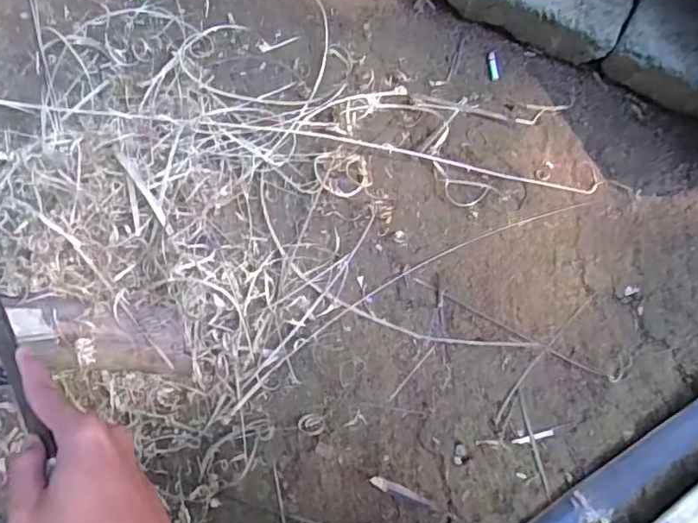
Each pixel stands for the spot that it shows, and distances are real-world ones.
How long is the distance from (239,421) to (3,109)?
17.25 inches

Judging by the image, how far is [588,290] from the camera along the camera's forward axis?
644mm

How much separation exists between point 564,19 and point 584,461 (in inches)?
18.70

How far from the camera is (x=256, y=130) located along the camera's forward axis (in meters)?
0.628

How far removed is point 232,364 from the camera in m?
0.569

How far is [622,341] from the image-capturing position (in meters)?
0.636

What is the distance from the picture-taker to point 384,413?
0.589 m

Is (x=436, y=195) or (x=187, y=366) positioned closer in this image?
(x=187, y=366)

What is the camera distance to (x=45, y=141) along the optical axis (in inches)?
22.49

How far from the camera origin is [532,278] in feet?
2.113

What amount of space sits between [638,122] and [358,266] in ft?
1.262

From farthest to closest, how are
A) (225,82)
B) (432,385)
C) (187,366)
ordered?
(225,82)
(432,385)
(187,366)

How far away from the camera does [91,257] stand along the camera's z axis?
1.864 feet

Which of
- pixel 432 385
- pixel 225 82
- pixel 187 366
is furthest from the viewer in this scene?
pixel 225 82

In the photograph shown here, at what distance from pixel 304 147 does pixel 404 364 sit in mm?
262

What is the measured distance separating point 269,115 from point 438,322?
0.300 metres

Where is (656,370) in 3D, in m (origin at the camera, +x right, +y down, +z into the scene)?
(0.324, 0.115, 0.632)

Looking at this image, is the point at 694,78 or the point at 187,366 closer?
the point at 187,366

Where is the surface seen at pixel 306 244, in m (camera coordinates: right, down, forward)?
(-0.046, -0.019, 0.615)

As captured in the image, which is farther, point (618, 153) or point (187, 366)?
point (618, 153)

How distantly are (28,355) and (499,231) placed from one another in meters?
0.478

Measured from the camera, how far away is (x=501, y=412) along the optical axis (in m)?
0.605

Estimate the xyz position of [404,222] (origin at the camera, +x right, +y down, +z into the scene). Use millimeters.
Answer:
(62, -44, 641)
